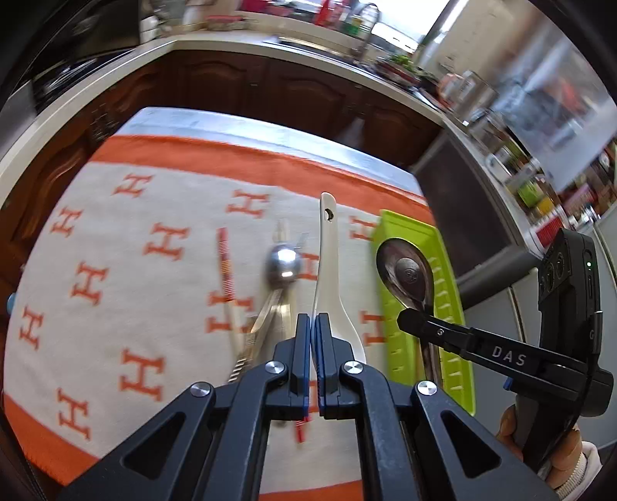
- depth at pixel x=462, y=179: 67.8 centimetres
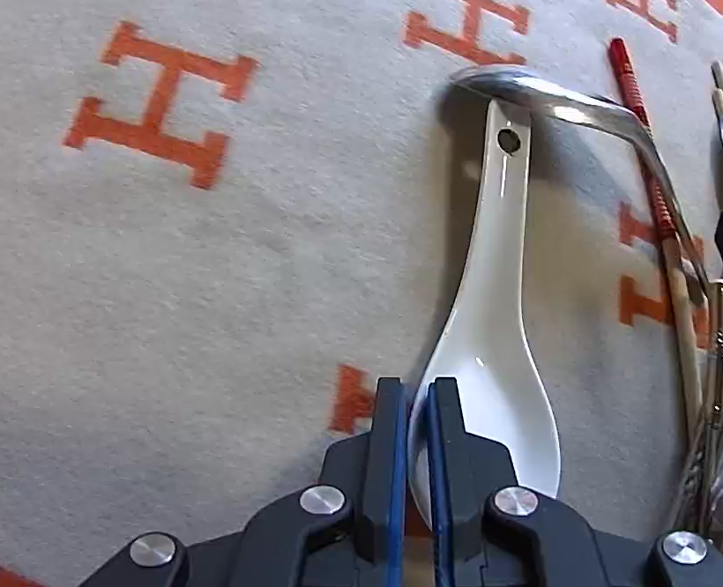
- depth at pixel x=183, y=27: 14.4 centimetres
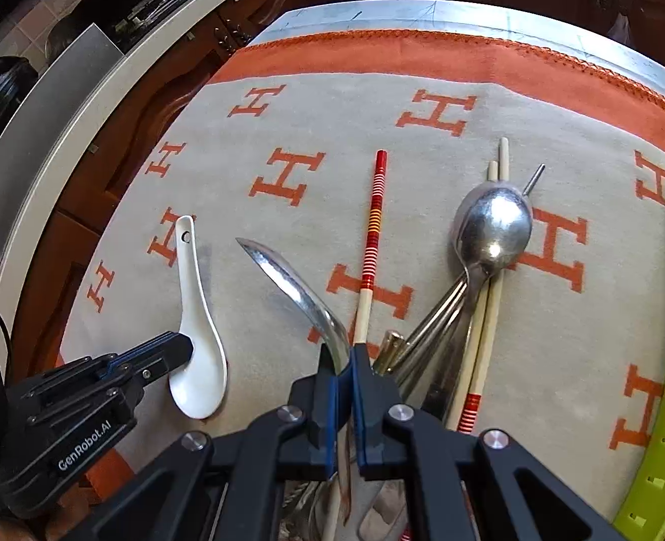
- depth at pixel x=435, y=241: 15.5 centimetres
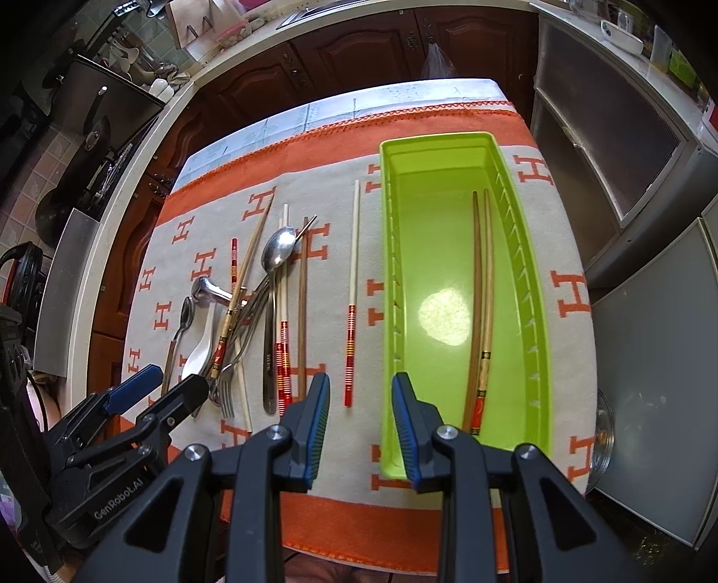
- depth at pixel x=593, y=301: 63.6 centimetres
